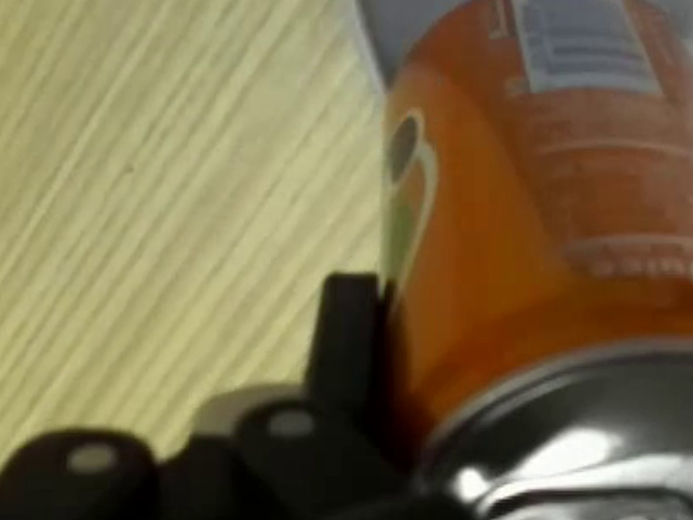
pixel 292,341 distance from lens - 28.1 cm
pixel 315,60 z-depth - 24.3 cm
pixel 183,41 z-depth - 24.2 cm
